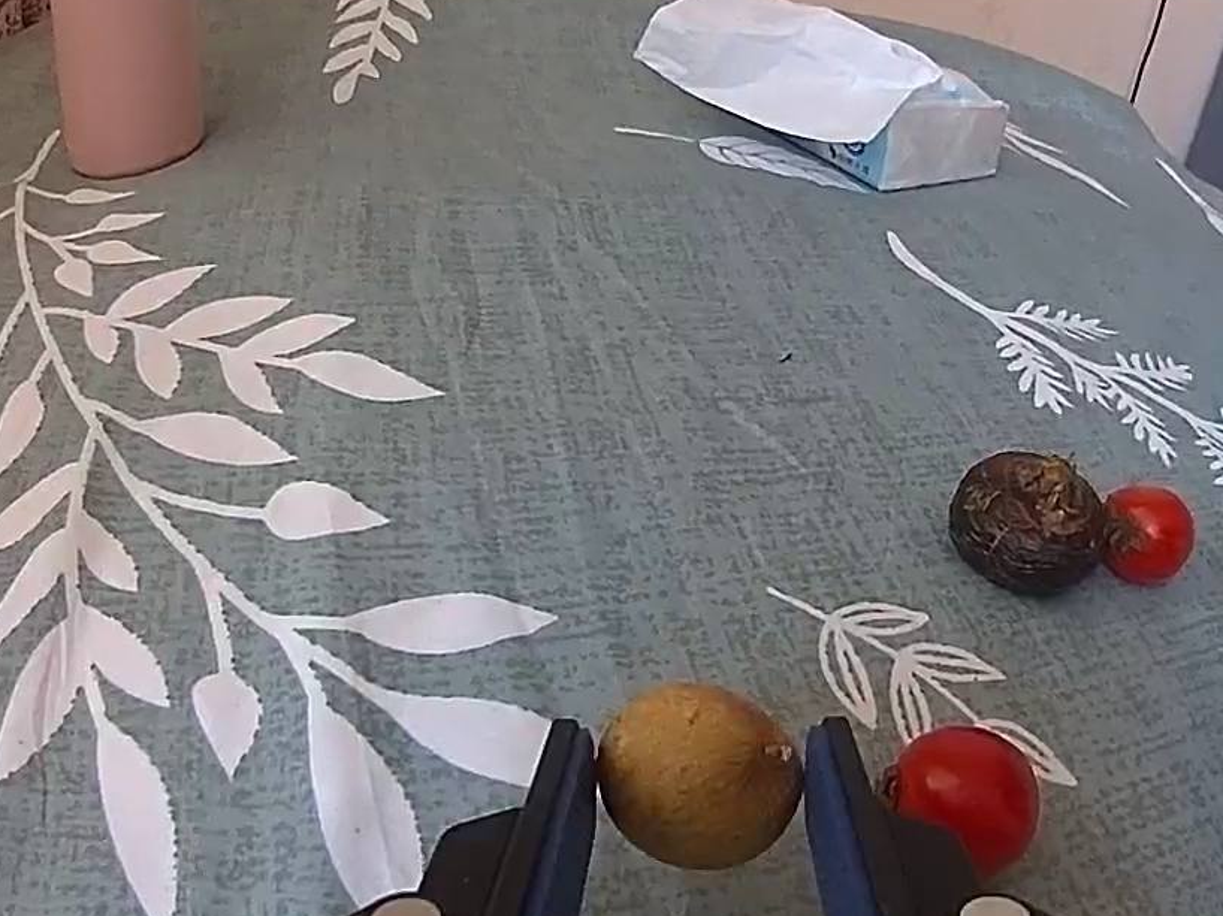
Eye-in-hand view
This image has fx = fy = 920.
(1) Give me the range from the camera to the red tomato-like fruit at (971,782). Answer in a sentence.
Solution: I'd estimate 5.9 inches.
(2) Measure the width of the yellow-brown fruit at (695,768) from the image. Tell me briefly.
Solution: 1.1 inches
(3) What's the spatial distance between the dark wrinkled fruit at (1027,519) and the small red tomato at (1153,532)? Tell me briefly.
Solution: ~1.5 inches
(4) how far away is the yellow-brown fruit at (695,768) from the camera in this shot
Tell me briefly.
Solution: Around 4.5 inches.
